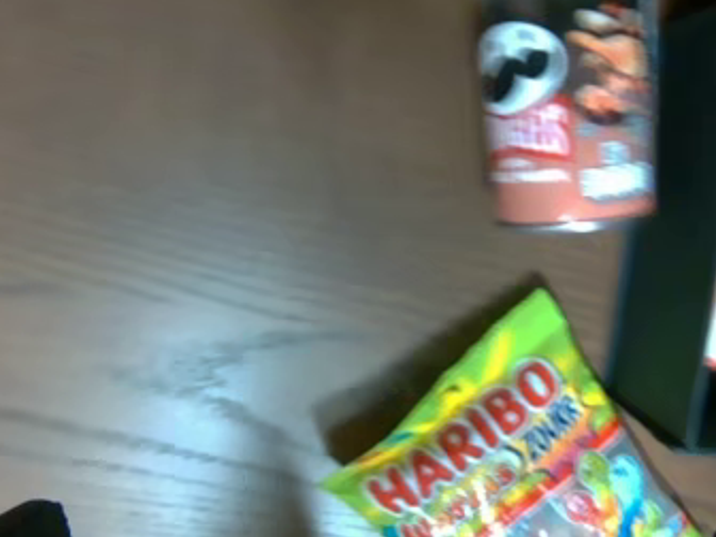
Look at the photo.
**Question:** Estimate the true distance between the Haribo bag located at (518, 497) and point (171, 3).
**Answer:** ~11.0 inches

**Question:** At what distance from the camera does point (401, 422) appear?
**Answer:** ~13.8 inches

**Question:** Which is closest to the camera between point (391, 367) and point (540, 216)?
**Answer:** point (540, 216)

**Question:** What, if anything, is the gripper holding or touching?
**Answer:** Nothing visible.

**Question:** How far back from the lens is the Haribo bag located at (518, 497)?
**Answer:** ~13.1 inches

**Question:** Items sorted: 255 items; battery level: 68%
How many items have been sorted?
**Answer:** A total of 255 items have been sorted.

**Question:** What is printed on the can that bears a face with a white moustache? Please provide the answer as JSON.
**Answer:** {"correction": "The moustache on the can's face is black, not white.", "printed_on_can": "a pale face with a black moustache, a picture of food and some lettering"}

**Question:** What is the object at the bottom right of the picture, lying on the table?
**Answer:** It is a bag of Haribo sweets.

